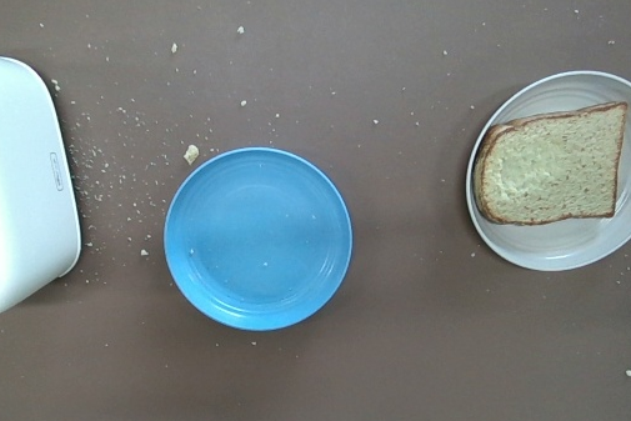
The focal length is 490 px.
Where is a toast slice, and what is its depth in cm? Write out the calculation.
Location: (547, 166)
Edges: (474, 174), (618, 159)
Apparent size = √((618 − 474)² + (174 − 159)²) = 145 px
Actual size ≈ 14.1 cm
Distance = focal length × actual size / apparent size = 490 × 14.1 / 145 = 47.6 cm
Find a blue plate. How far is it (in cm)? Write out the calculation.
Location: (259, 226)
Edges: (165, 239), (351, 239)
Apparent size = 351 − 165 = 186 px
Actual size ≈ 19.7 cm
Distance = focal length × actual size / apparent size = 490 × 19.7 / 186 = 51.9 cm
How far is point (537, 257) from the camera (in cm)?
51.8
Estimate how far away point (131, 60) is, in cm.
48.8
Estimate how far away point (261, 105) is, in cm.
49.6
